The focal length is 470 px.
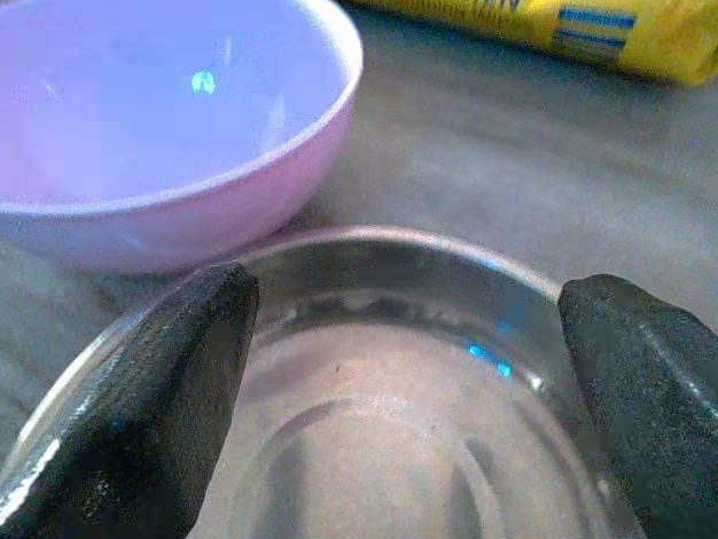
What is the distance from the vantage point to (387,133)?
0.218 meters

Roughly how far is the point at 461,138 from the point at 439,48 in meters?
0.082

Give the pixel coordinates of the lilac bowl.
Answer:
(141, 119)

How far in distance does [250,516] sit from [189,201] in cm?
7.8

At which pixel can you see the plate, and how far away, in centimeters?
[381,452], 12.2 centimeters

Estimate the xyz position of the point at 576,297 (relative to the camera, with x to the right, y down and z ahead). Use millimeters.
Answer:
(43, 5, 91)

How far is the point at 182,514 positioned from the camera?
0.067 m

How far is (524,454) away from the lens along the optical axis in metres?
0.118

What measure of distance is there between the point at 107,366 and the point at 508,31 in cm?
23.5

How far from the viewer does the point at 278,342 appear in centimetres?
13.7

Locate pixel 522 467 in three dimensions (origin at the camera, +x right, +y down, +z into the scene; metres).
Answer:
(0.041, 0.050, 0.117)

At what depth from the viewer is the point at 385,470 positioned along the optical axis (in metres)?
0.120

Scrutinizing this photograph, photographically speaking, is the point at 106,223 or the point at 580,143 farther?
the point at 580,143

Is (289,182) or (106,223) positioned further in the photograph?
(289,182)

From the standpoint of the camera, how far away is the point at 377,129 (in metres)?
0.220

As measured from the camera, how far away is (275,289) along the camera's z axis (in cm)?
14.1

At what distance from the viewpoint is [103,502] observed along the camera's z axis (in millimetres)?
54

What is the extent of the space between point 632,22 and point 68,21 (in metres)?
0.228

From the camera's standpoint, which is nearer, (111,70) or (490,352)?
(490,352)
